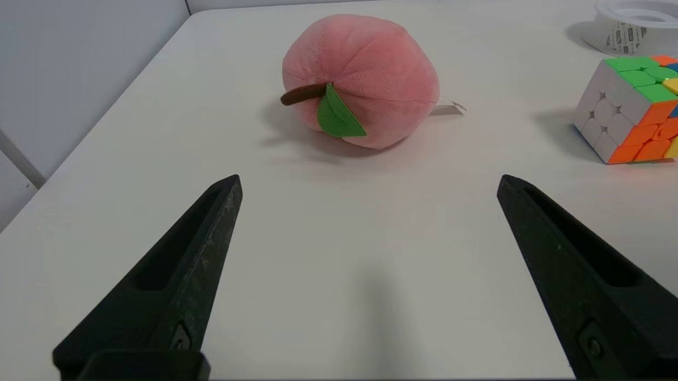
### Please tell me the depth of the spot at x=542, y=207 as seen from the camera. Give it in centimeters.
about 10.2 cm

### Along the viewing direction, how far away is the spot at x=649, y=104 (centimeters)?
about 21.6 cm

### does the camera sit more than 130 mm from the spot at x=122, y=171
yes

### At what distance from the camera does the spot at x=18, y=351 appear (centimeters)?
about 18.1 cm

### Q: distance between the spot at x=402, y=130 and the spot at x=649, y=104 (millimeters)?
about 153 mm

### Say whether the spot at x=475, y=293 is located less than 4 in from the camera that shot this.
no

